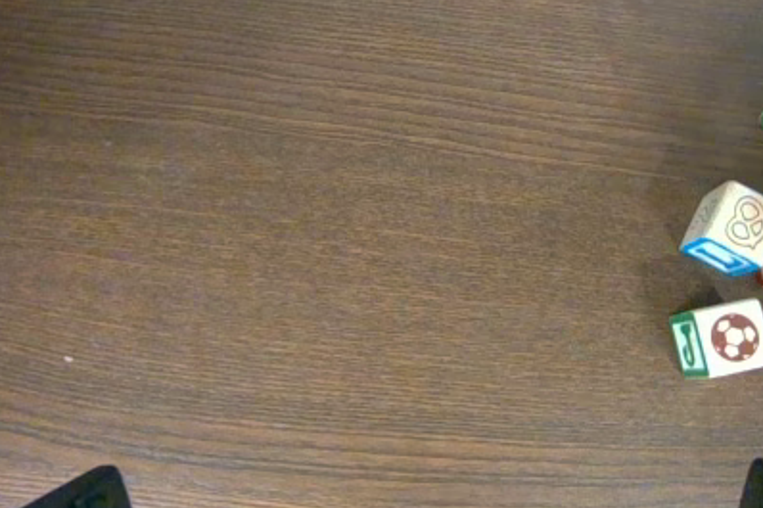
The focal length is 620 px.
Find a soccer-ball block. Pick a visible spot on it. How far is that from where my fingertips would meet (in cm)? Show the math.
Where the fingertips would meet: pixel (434, 498), depth ≈ 9.5 cm
Soccer-ball block: pixel (721, 336), depth ≈ 27.1 cm
Ahead = object depth − fingertip depth = 27.1 − 9.5 = 17.6 cm
Right of the fingertips ≈ 12.4 cm
Down from the fingertips ≈ -0.8 cm
Total distance = √(ahead² + right² + down²) = √(17.6² + 12.4² + (-0.8)²) = 21.5 cm
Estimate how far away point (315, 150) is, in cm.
31.4
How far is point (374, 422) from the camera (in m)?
0.293
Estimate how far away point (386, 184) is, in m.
0.312
